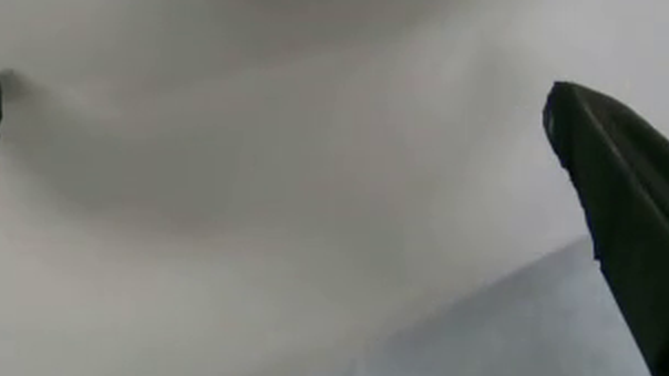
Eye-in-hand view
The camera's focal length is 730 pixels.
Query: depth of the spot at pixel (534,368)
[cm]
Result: About 63.1 cm.
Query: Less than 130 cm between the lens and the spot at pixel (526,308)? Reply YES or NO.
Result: YES.
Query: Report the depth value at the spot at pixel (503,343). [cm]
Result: About 64.0 cm.
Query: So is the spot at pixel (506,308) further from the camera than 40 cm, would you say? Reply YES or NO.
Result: YES.
